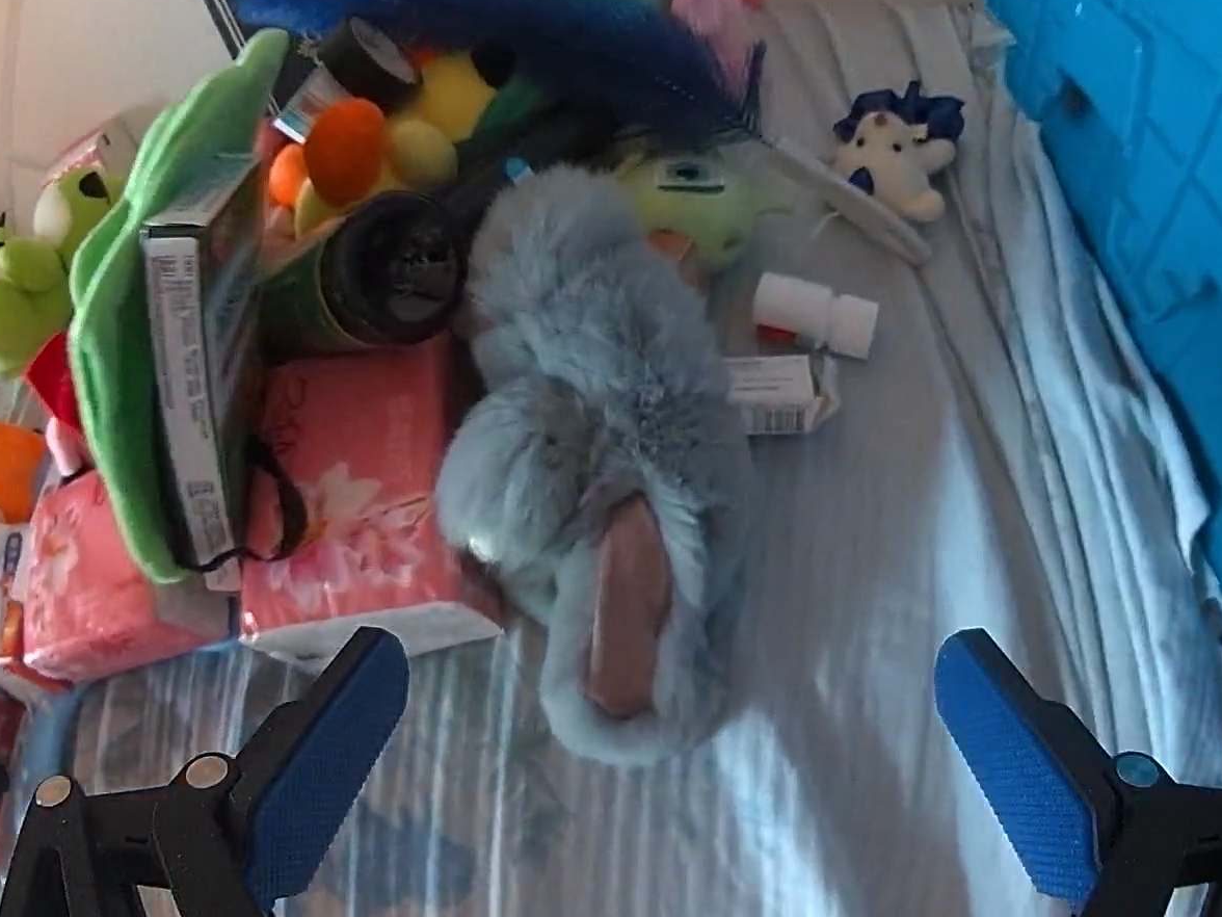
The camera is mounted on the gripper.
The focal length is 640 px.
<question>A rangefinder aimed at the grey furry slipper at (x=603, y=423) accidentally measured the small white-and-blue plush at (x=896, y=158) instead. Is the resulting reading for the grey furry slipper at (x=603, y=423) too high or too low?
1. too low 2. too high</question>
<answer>2</answer>
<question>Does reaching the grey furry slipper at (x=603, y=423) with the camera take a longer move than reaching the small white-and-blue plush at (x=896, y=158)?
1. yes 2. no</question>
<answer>2</answer>
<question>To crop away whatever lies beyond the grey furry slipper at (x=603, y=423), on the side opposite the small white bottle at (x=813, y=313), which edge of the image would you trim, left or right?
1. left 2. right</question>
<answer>1</answer>
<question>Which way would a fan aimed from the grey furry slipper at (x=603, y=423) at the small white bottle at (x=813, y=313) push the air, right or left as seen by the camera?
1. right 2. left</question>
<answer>1</answer>
